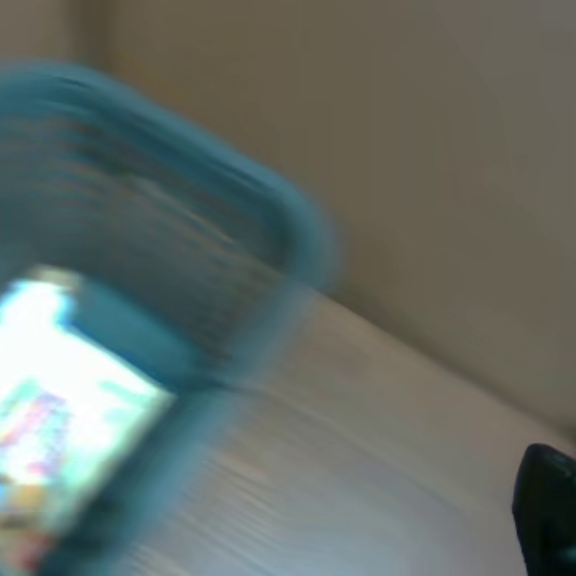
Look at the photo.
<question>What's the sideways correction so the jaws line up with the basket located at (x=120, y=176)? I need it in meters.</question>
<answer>0.099 to the left</answer>
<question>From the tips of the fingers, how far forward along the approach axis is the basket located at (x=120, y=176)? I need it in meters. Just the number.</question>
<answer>0.380</answer>
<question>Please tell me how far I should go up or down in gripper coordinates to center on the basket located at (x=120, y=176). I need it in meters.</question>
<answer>0.040 down</answer>
